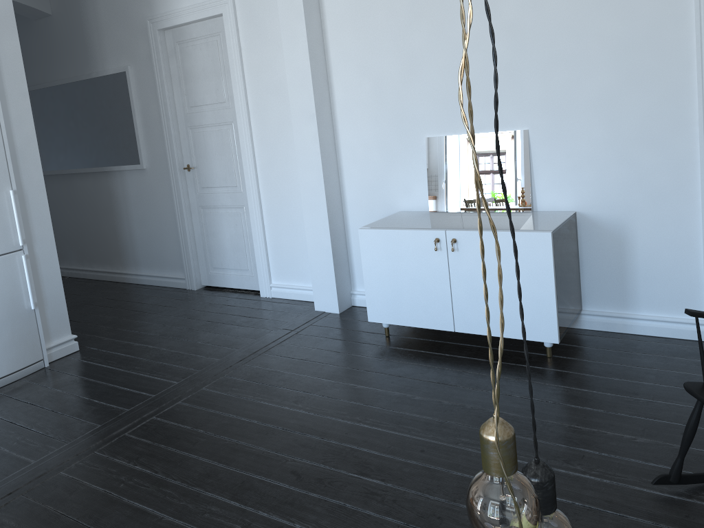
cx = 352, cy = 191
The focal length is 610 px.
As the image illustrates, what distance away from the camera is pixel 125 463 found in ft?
9.06

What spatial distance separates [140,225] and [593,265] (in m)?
4.18

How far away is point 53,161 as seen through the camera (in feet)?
21.3

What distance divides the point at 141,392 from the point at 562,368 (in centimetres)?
236

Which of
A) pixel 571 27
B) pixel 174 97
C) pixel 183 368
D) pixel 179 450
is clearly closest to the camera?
pixel 179 450

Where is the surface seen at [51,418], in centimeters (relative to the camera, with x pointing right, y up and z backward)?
(-163, -123, -329)

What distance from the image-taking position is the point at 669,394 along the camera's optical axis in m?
2.83

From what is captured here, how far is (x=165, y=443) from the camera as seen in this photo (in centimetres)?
290

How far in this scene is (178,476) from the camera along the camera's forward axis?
2.60 metres

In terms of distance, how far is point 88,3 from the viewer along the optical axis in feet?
18.9

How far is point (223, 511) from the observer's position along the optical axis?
2.33 m

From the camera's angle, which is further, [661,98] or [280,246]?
[280,246]

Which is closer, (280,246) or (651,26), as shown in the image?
(651,26)

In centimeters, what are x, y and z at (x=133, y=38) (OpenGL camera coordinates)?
(-198, 139, -549)

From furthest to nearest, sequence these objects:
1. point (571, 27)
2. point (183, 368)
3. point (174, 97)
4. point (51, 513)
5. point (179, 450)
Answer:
point (174, 97) → point (183, 368) → point (571, 27) → point (179, 450) → point (51, 513)

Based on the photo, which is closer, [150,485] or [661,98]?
[150,485]

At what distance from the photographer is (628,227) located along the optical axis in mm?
3475

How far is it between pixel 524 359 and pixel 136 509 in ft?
6.81

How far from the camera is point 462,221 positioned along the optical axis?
7.30m

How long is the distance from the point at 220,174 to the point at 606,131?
10.4ft

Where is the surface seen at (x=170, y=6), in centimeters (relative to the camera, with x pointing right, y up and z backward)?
(-155, 158, -517)

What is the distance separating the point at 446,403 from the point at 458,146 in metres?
1.66

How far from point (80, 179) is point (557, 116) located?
16.1ft
